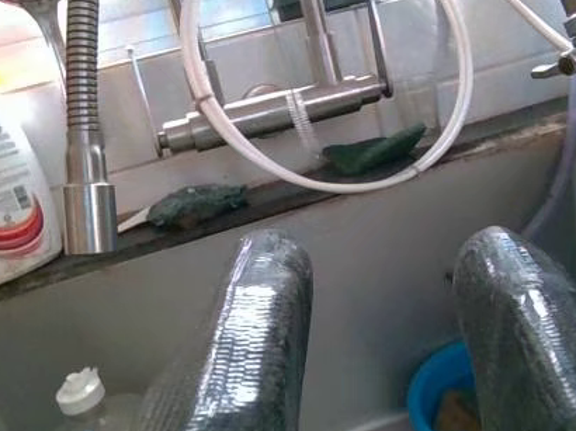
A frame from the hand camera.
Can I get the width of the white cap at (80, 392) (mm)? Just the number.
31
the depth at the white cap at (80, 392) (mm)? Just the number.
356
